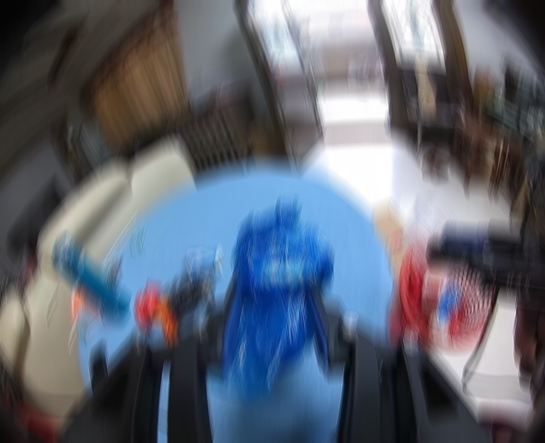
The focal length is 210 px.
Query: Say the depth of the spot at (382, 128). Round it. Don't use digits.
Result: seven feet
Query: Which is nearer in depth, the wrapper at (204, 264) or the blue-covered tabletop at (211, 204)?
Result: the wrapper
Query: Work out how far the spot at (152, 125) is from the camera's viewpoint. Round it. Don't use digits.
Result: seven feet
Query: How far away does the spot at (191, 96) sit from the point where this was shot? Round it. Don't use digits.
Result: eight feet
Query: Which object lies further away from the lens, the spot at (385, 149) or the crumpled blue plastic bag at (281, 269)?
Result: the spot at (385, 149)
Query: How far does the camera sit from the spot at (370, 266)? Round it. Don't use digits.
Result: one foot
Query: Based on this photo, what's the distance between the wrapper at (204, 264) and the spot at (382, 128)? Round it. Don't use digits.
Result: nine feet
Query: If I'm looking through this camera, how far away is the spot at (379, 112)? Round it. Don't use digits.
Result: seven feet
